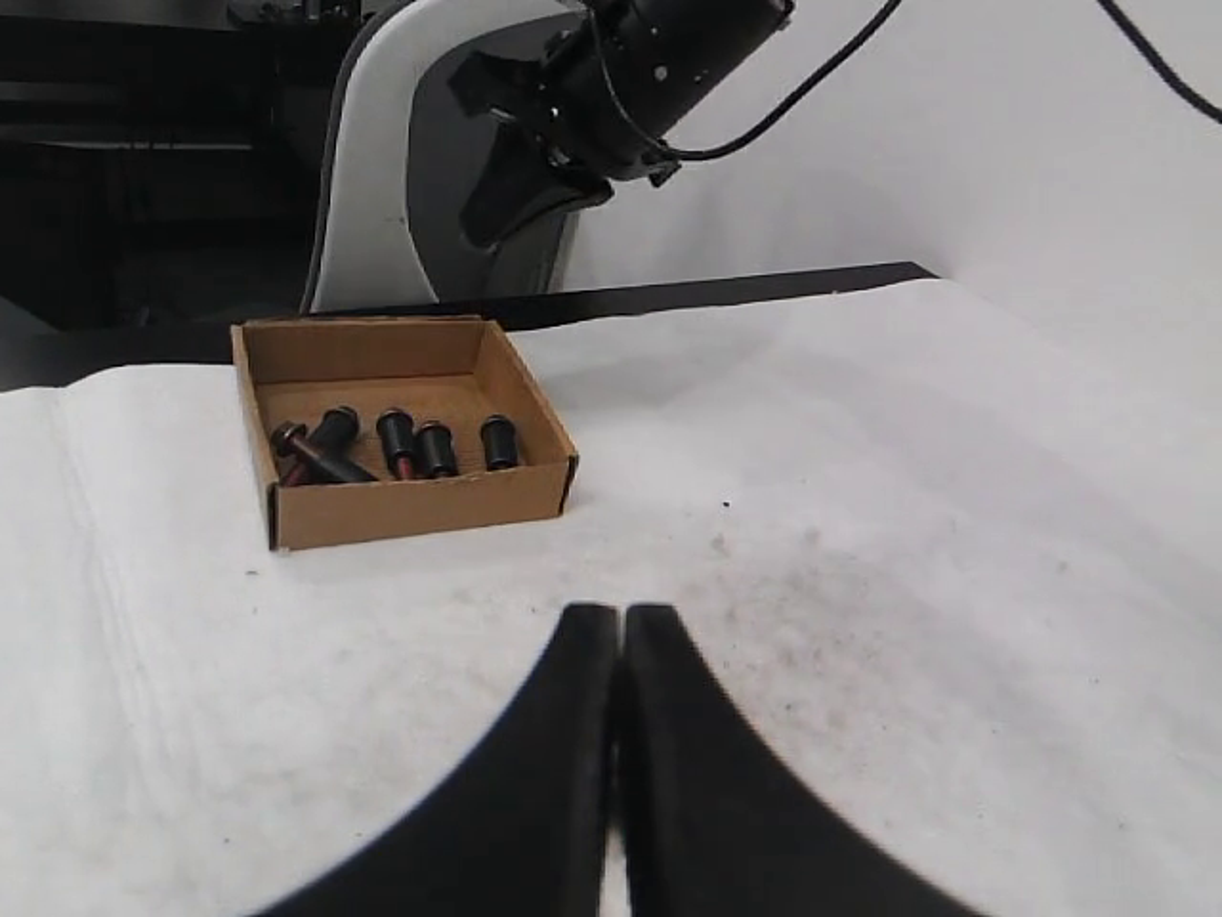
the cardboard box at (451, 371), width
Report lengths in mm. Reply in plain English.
My estimate is 157 mm.
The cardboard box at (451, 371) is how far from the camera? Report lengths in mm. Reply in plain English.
It's about 607 mm away.
